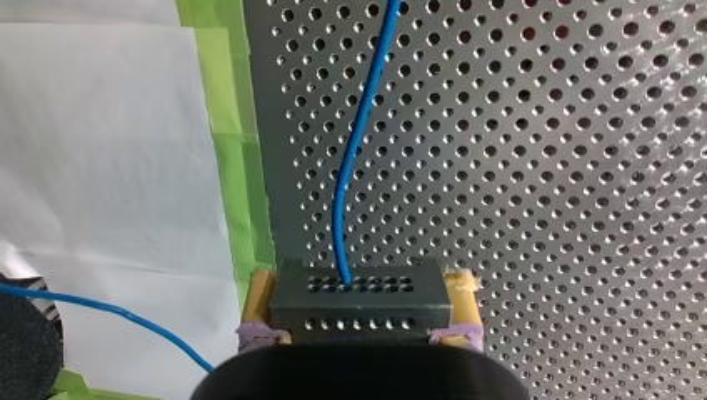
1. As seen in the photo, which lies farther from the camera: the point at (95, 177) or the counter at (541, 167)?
the point at (95, 177)
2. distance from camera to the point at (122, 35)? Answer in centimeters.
about 38.6cm
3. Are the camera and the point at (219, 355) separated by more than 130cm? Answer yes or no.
no
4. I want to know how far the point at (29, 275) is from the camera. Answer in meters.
about 0.588m
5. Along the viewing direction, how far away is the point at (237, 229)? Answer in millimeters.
about 452mm
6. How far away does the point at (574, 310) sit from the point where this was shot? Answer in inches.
about 16.4in
